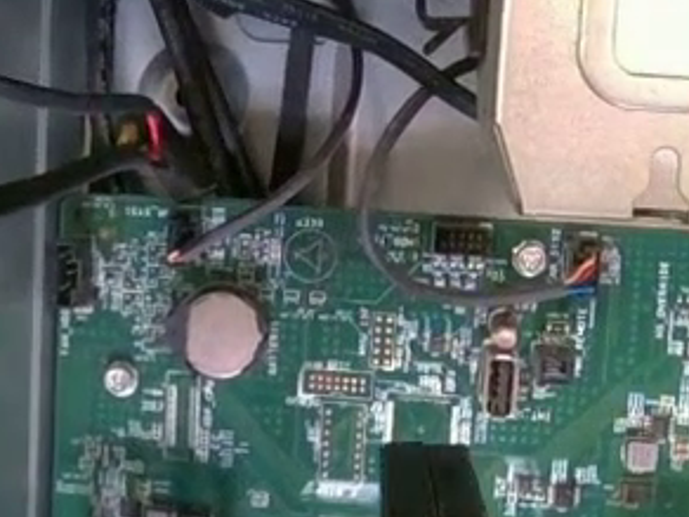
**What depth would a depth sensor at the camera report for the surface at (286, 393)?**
about 22.1cm

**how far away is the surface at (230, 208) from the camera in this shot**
about 21.7cm

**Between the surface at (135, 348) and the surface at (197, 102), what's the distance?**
about 6.0cm

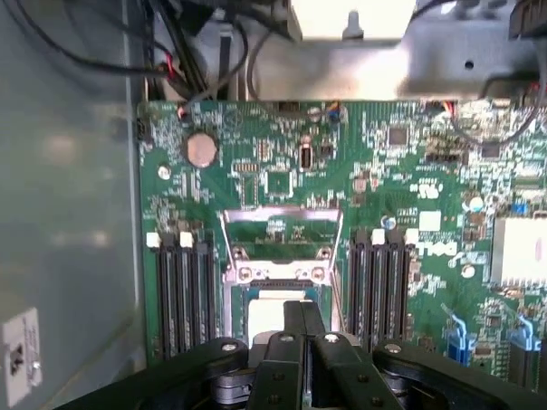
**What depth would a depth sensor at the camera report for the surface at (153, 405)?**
about 8.0cm

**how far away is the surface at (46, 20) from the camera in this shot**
about 14.0cm

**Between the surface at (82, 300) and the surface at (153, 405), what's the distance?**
about 10.5cm

